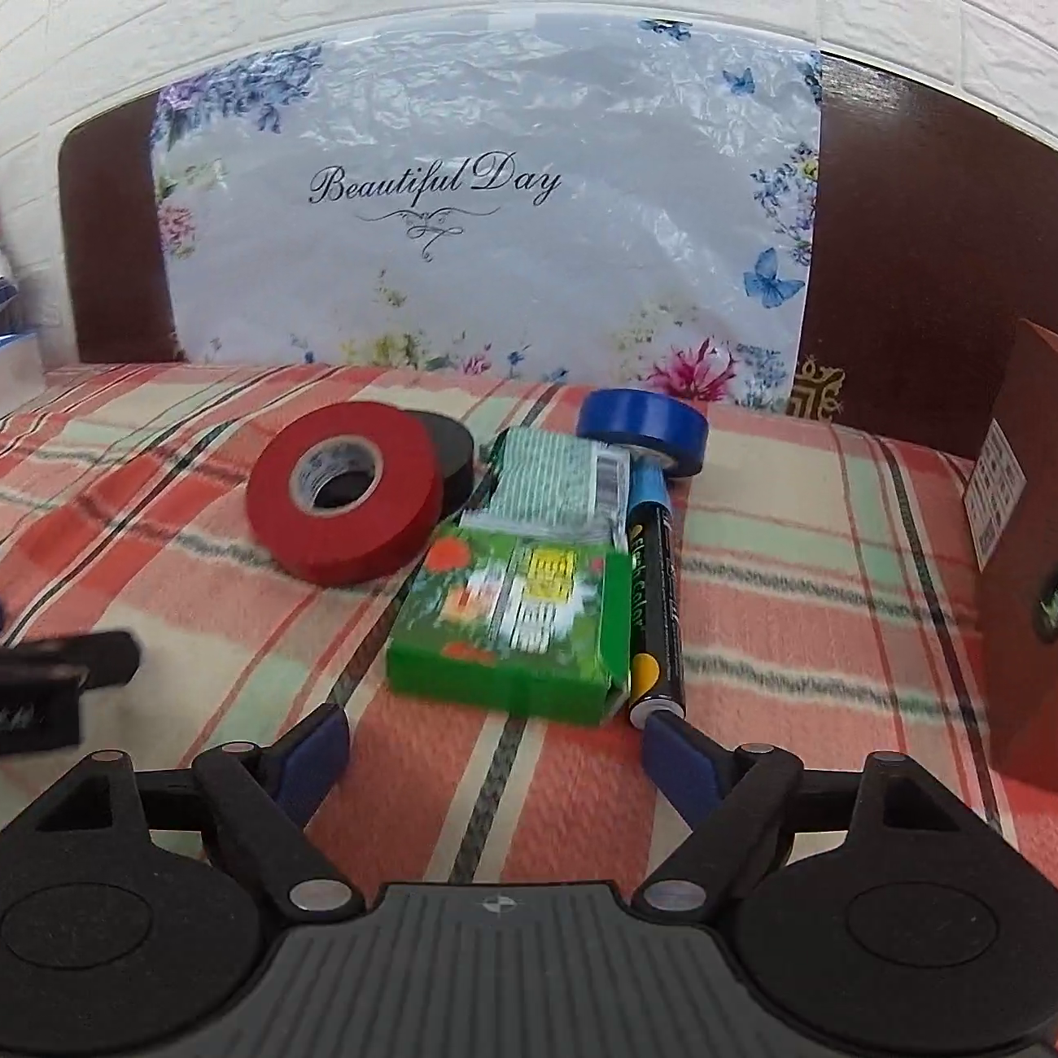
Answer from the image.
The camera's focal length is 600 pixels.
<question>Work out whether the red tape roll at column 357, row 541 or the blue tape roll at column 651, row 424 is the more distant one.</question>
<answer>That would be the blue tape roll.</answer>
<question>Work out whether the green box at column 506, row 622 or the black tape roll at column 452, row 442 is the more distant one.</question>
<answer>That would be the black tape roll.</answer>
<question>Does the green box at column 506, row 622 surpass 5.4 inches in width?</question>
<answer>No.</answer>
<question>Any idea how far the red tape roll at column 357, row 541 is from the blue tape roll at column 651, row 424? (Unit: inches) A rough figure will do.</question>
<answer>About 5 inches apart.</answer>
